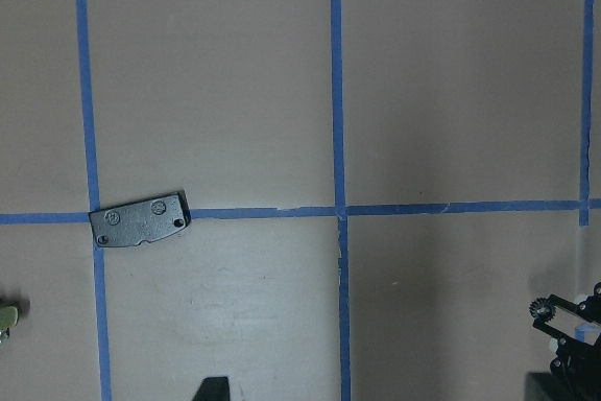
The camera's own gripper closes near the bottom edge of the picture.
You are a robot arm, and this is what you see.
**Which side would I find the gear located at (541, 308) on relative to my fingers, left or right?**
Right

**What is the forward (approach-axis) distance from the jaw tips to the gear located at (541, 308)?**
Approximately 28.8 centimetres

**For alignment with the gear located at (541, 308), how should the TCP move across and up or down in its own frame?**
Right 17.6 centimetres, down 6.7 centimetres

